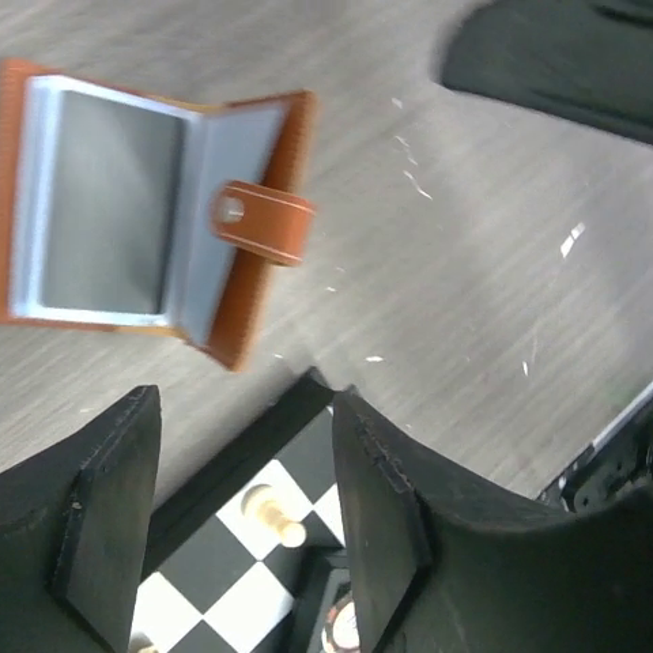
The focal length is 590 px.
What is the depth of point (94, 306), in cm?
25.9
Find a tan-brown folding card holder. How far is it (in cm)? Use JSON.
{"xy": [256, 214], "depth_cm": 20.3}
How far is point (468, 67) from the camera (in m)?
0.142
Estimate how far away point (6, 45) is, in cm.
22.7
